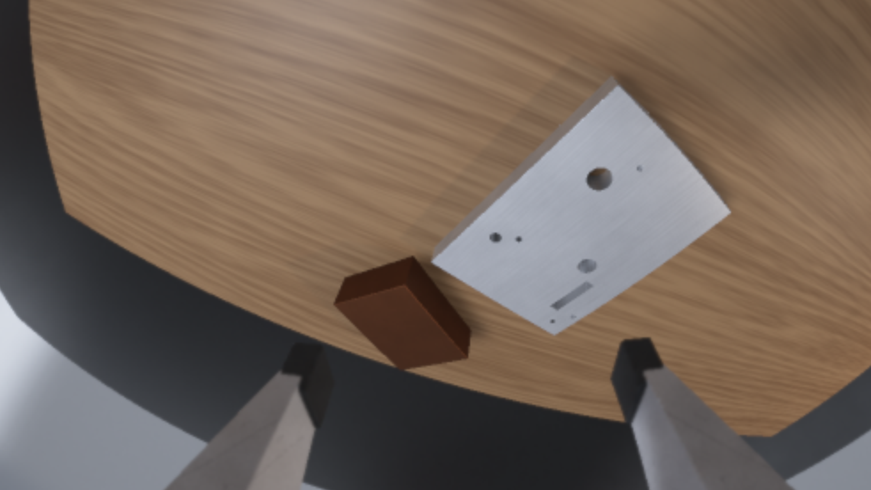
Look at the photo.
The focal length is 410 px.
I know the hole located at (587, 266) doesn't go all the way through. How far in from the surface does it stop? 1.5cm.
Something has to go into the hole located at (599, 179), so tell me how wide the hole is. 2.0cm.
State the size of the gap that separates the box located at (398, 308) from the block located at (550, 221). 2.4cm.
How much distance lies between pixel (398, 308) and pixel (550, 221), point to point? 16.1cm.
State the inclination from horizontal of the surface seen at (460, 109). 0°.
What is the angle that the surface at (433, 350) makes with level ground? 0°.
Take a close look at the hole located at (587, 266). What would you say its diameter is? 1.7cm.
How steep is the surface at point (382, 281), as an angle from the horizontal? 89°.
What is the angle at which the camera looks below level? 47°.
